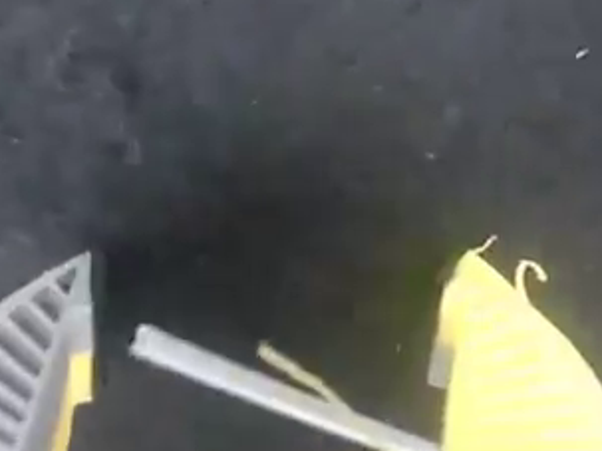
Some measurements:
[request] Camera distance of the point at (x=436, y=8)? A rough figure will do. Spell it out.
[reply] Ninety-eight millimetres
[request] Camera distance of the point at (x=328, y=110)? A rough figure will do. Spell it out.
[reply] One hundred three millimetres
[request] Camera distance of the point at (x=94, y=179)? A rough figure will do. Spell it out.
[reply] One hundred five millimetres
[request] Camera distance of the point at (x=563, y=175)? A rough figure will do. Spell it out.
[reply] One hundred eleven millimetres
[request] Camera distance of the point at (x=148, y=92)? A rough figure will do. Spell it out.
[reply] One hundred millimetres
